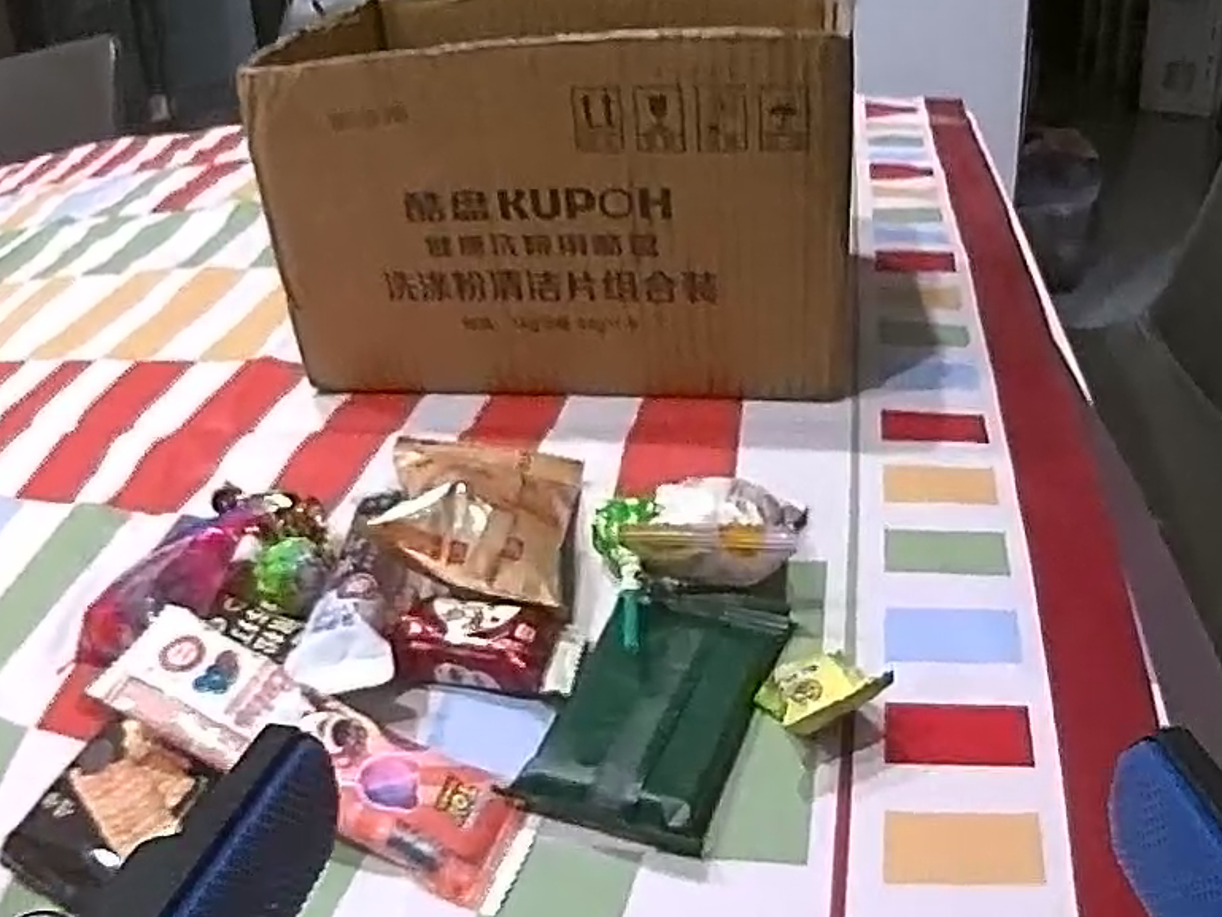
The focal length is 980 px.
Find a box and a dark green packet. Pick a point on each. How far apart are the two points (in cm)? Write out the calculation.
Box: pixel (568, 191), depth: about 34.2 cm
Dark green packet: pixel (653, 725), depth: about 25.0 cm
Gap across the image: about 16.9 cm
Depth gap = 34.2 - 25.0 = 9.2 cm
Straight-line distance = sqrt(gap across the image^2 + depth gap^2) = sqrt(16.9^2 + 9.2^2) = 19.2 cm
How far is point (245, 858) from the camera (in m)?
0.084
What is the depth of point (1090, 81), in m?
3.539
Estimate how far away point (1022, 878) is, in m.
0.216
